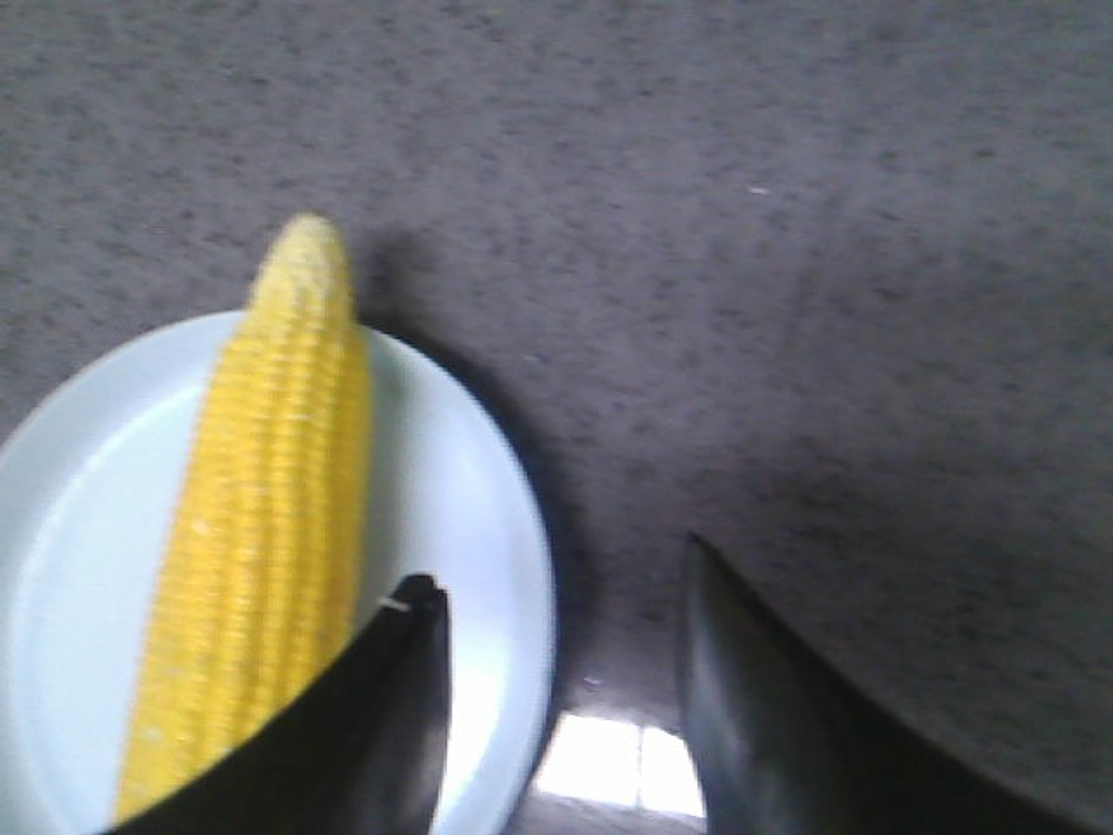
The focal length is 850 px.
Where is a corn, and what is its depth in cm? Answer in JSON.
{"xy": [253, 609], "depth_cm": 18.7}
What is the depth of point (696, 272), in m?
0.246
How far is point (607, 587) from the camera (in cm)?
23.4
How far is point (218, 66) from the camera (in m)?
0.293
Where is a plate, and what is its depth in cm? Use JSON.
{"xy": [91, 468], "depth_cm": 26.5}
